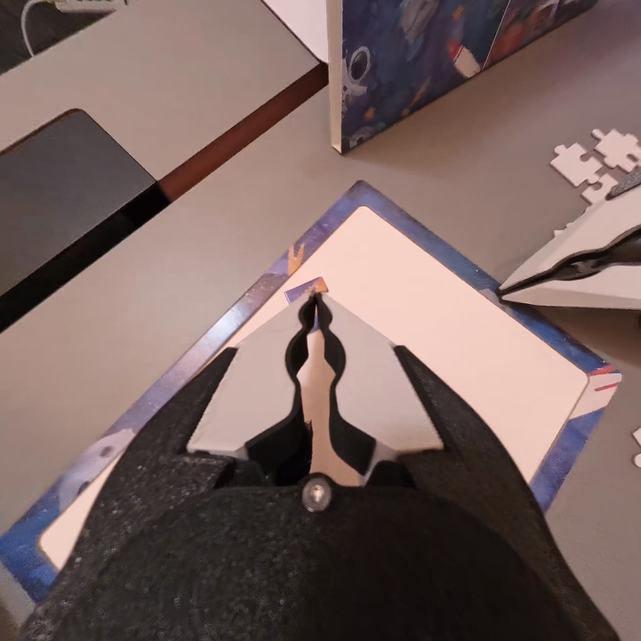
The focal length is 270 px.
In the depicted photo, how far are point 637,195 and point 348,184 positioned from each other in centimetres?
15.5

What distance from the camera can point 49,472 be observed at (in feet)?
0.483

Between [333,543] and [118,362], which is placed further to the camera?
[118,362]

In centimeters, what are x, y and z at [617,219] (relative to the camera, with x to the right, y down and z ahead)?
(14.9, -5.1, 13.5)

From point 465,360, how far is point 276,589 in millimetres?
163

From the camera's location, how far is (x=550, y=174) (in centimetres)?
20.5

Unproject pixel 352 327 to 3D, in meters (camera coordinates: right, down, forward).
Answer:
(0.012, 0.003, 0.106)

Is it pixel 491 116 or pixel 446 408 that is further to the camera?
pixel 491 116

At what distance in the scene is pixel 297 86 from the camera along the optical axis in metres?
0.218

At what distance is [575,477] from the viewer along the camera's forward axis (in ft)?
0.513

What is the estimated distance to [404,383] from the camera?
81 millimetres

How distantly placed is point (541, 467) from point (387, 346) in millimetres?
144

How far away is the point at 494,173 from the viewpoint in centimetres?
20.4

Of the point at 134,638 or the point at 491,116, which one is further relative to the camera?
the point at 491,116

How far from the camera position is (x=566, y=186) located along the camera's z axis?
8.00 inches

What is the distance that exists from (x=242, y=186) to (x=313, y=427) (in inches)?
6.75

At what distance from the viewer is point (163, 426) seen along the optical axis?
6.8 centimetres
